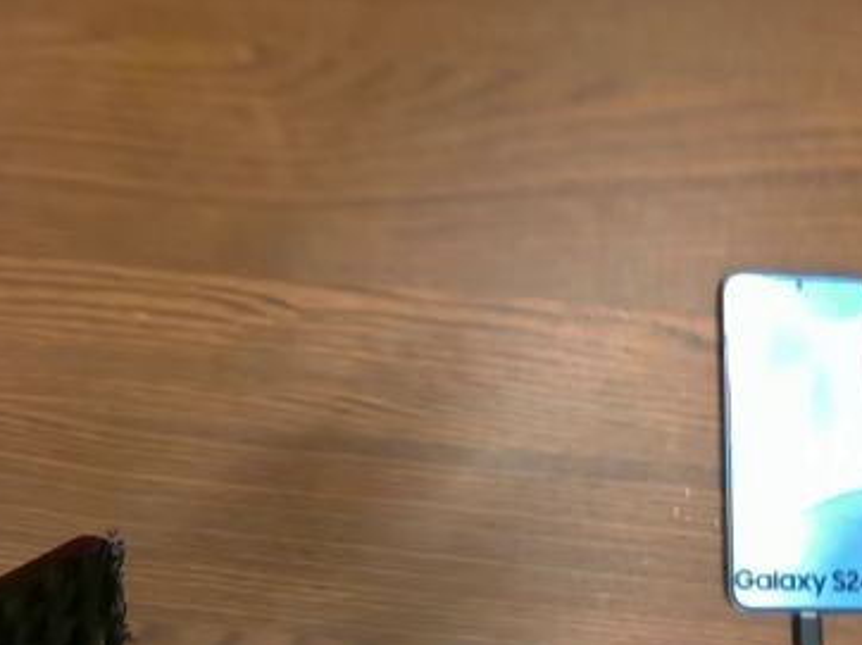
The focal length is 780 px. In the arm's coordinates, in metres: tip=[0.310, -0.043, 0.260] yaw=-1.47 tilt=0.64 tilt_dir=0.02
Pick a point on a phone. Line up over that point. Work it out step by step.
Phone: at (806, 481)
Where the gripper would land: (459, 484)
Error right in the picture ≈ 0.162 m
Error up in the picture ≈ 0.002 m
Picture right, in the arm's axes = (cos(yaw), sin(yaw)) = (cos(-1.47), sin(-1.47)) = (0.101, -0.995)
Picture up, in the arm's axes = (-sin(yaw), cos(yaw)) = (0.995, 0.101)
Move = error right × picture right + error up × picture up = 0.162 × (0.101, -0.995) + 0.002 × (0.995, 0.101) = (0.018, -0.161) m
Target = tip + move = (0.310, -0.043) + (0.018, -0.161) = (0.328, -0.204) m
Distance to move = √(0.018² + (-0.161)²) = 0.162 m
Lined up already (within 0.02 m)? 0.162 ≥ 0.02, so no
